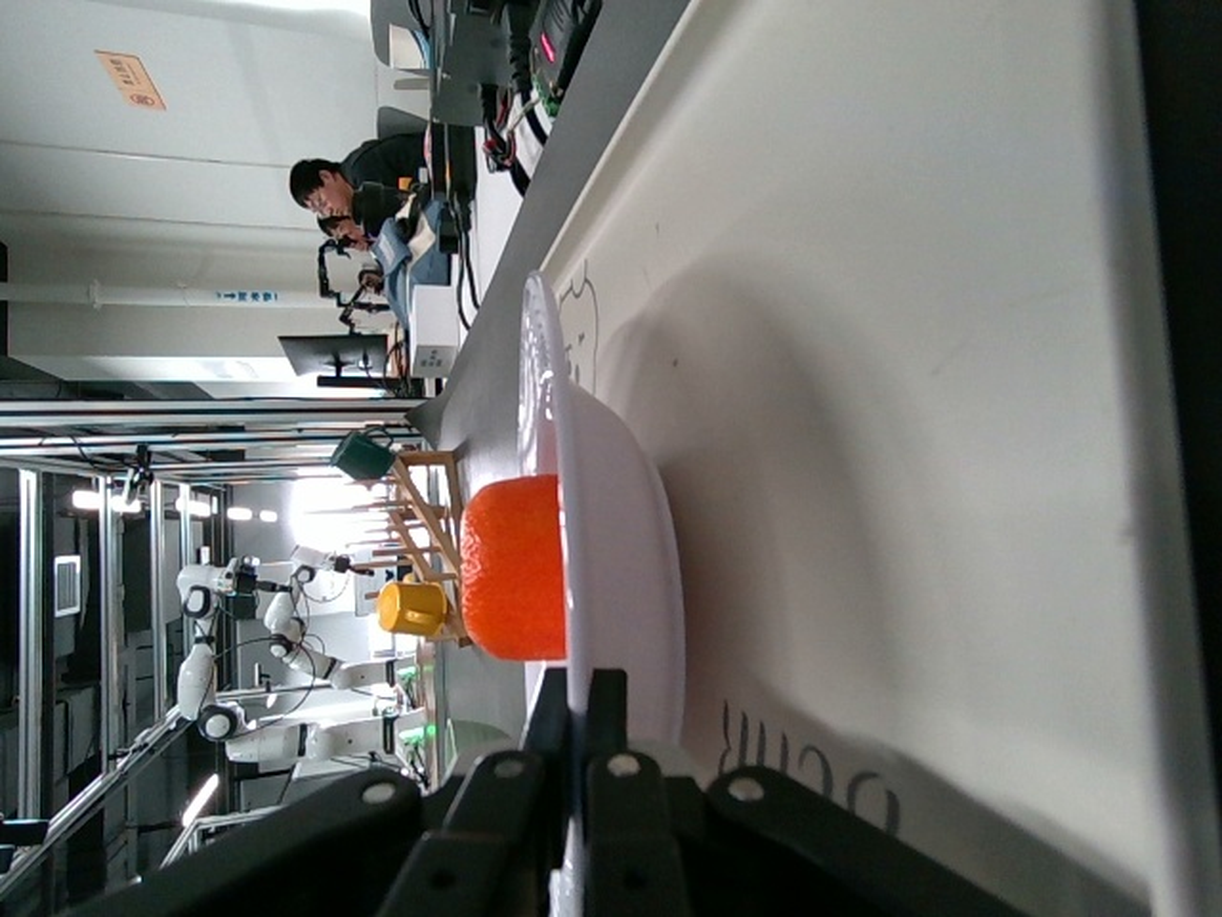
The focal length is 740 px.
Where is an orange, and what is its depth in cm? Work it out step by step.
Location: (516, 568)
Edge pixels: (513, 480), (513, 660)
Apparent size = 660 - 480 = 180 px
Real size ≈ 6.0 cm
Distance = focal length * real size / apparent size = 740 * 6.0 / 180 = 24.7 cm
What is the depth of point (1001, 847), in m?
0.109
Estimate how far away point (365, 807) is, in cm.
10.8
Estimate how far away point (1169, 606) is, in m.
0.085
